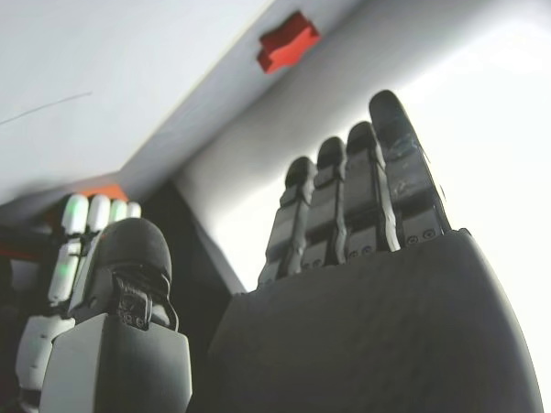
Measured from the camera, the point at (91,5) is 5.3 inches away.
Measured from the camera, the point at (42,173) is 9.7 inches away.
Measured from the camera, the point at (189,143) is 16.5 inches away.
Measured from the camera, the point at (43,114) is 7.2 inches away.
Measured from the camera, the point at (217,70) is 10.7 inches away.
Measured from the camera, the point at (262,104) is 16.2 inches away.
